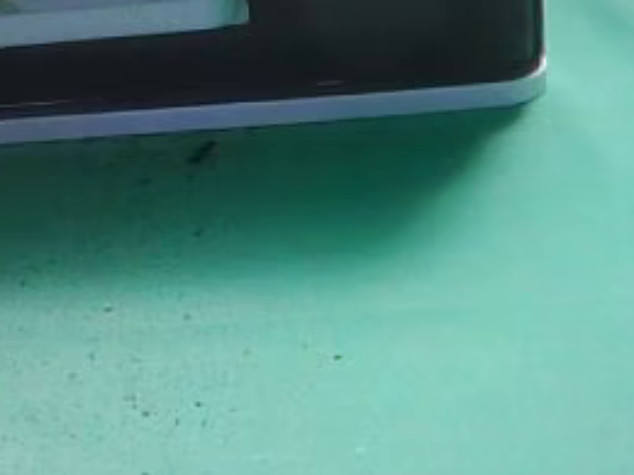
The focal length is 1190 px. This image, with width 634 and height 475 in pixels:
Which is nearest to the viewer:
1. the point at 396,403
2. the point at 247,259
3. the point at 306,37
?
the point at 396,403

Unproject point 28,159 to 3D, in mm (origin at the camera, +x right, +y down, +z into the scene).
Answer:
(-121, -32, 526)

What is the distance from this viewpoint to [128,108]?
20.56 inches

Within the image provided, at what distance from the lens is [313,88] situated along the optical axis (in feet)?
1.68

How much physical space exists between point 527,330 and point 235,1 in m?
0.19

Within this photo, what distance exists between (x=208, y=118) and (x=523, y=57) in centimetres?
13.5

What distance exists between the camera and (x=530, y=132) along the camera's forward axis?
48.0 centimetres

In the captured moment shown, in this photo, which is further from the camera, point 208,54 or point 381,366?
point 208,54

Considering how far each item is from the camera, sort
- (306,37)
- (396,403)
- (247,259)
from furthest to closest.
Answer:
(306,37), (247,259), (396,403)

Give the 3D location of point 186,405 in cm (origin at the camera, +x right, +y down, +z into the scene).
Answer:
(-4.0, 5.2, 37.1)

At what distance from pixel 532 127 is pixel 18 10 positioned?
0.675 feet

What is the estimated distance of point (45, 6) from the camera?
1.604 ft

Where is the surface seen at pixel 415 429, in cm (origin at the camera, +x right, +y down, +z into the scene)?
(2.8, 5.6, 34.4)

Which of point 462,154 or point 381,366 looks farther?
point 462,154

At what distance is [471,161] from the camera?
0.47 m

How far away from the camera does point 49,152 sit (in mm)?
530

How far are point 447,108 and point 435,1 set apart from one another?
4.5 centimetres

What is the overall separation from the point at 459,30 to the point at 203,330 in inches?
6.88

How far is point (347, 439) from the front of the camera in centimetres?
34.5

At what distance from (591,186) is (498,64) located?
0.08m

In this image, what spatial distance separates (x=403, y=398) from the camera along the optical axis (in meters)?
0.36

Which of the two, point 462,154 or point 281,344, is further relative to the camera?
point 462,154

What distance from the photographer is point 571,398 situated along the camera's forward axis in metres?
0.34
